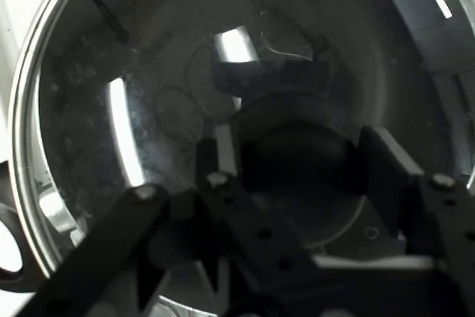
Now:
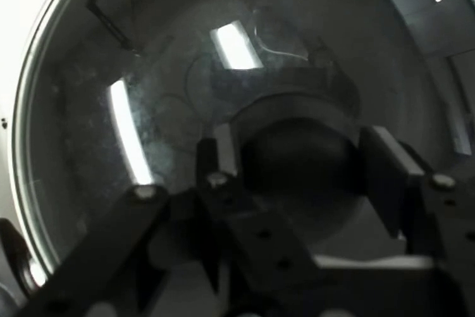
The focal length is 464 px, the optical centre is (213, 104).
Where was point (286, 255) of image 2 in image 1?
on the gripper
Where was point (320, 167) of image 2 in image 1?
moved
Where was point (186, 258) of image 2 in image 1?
on the gripper
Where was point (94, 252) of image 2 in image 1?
on the gripper
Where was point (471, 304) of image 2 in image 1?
on the gripper
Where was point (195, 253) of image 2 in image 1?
on the gripper
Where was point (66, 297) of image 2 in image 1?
on the gripper
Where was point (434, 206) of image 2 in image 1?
on the gripper
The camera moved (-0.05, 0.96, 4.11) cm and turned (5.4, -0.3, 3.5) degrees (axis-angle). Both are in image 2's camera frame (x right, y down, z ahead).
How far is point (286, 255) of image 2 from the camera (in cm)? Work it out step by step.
Match in image 1: it moves with the camera, so can't triangulate
Depth by eye: about 9.0 cm
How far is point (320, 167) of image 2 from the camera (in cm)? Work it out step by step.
Match in image 1: it moved, so can't triangulate
Depth by eye: about 15.9 cm
